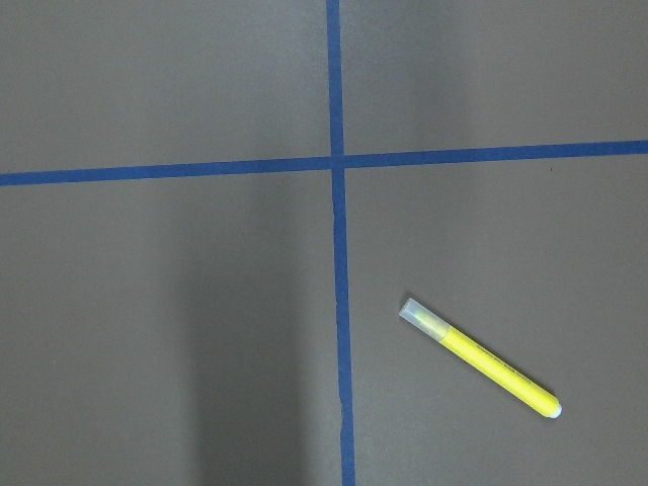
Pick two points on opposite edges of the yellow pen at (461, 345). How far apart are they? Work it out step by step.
True span: about 13.7 cm
Edges: (404, 305), (560, 414)
Span in pixels = sqrt((560 - 404)^2 + (414 - 305)^2) = 190 px
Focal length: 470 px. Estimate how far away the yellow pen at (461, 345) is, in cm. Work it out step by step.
Distance from the camera = focal length * true span / span in pixels = 470 * 13.7 / 190 = 33.9 cm
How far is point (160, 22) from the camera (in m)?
0.373
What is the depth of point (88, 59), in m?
0.377
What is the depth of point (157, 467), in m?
0.367
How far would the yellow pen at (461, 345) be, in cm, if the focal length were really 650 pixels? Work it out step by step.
Distance from the camera = focal length * true span / span in pixels = 650 * 13.7 / 190 = 46.9 cm
